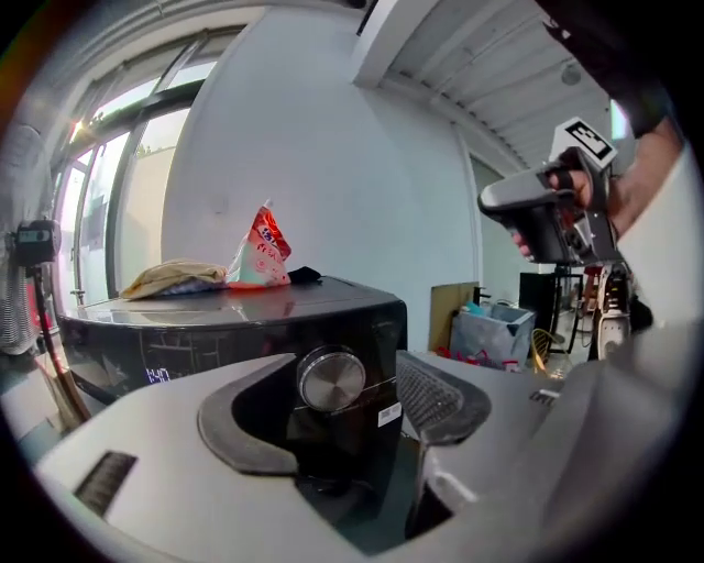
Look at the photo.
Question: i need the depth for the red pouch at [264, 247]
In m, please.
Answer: 0.360m.

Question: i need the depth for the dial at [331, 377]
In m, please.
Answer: 0.134m.

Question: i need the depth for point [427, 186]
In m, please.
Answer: 1.081m.

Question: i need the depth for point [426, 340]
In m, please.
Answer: 1.142m.

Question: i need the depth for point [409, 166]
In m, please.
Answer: 1.024m.

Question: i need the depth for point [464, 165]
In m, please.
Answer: 1.236m.

